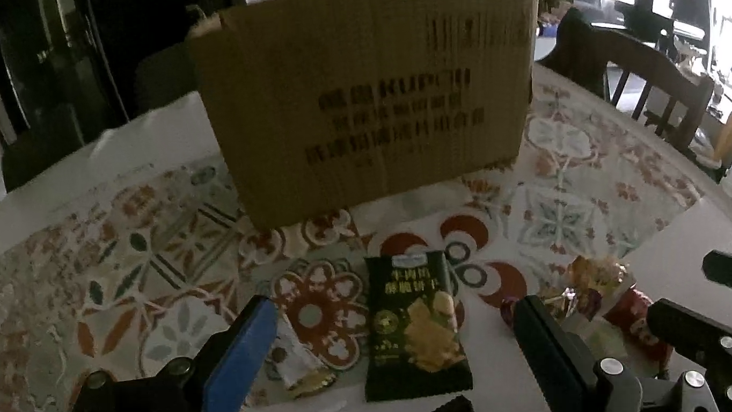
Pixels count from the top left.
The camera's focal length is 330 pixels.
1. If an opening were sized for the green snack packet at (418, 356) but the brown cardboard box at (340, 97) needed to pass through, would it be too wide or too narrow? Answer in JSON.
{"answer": "too narrow"}
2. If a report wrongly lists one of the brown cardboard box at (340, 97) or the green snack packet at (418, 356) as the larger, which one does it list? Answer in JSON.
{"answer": "the green snack packet"}
